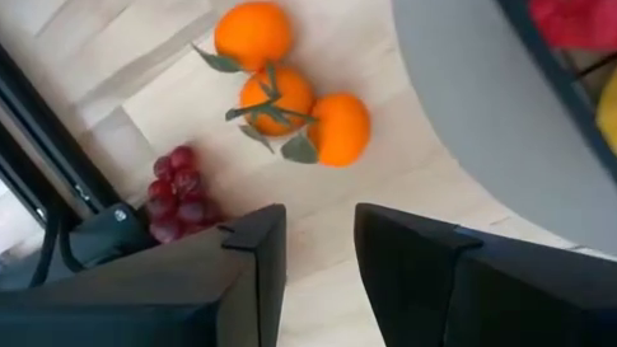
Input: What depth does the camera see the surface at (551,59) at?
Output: 22.9 cm.
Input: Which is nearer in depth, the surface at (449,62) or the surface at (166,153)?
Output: The surface at (449,62).
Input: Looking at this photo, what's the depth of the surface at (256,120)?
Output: 24.5 cm.
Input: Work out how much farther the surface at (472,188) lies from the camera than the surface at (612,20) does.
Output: 10.3 cm.
